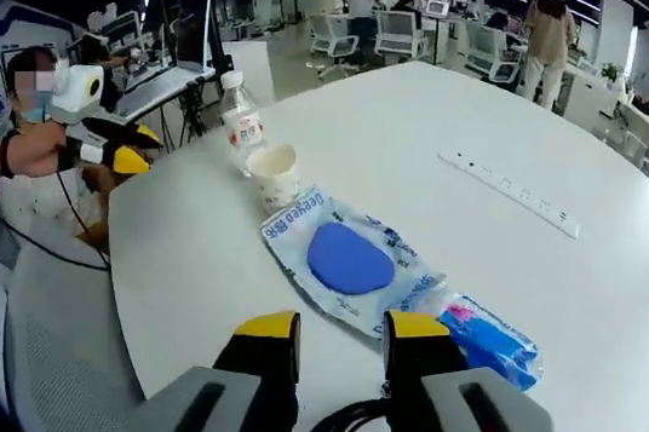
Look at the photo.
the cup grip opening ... 5.2 cm
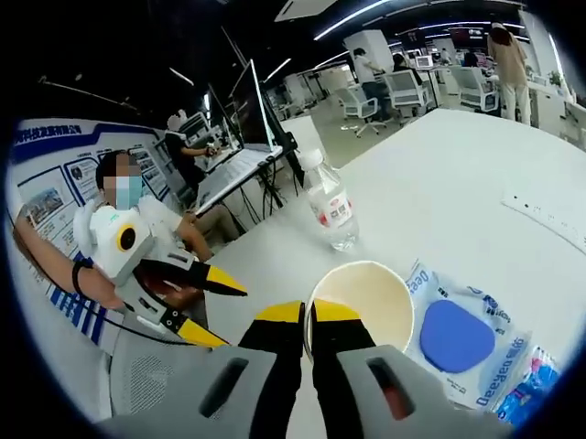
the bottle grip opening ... 5.1 cm
